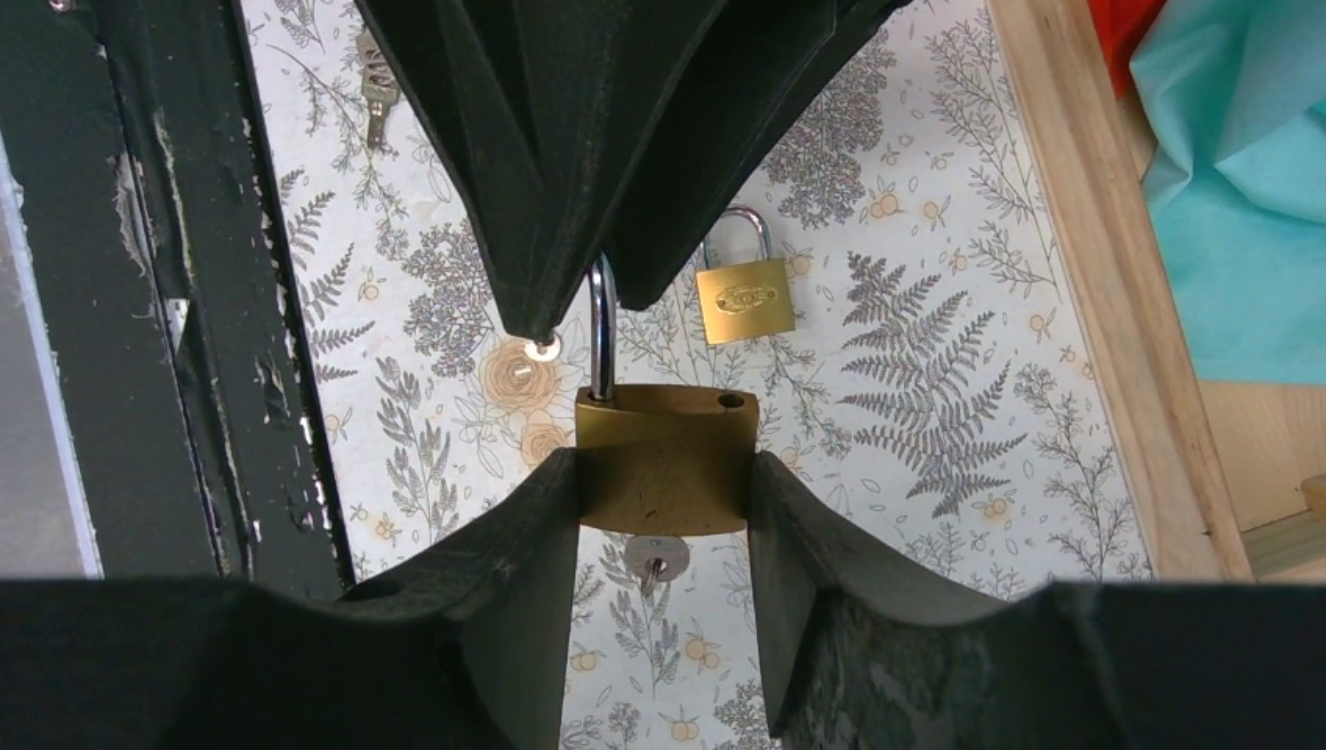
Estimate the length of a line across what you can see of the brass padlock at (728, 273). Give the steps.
Actual size ≈ 4.7 cm
Opposite edges: (697, 279), (784, 264)
Apparent size = √((784 − 697)² + (279 − 264)²) = 88 px
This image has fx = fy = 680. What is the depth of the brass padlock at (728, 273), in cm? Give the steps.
Distance from the camera = focal length × actual size ÷ apparent size = 680 × 4.7 ÷ 88 = 36.3 cm
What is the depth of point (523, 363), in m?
0.365
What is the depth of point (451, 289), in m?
0.362
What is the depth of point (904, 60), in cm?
37.2
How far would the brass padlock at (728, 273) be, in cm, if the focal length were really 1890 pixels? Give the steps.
Distance from the camera = focal length × actual size ÷ apparent size = 1890 × 4.7 ÷ 88 = 100.9 cm
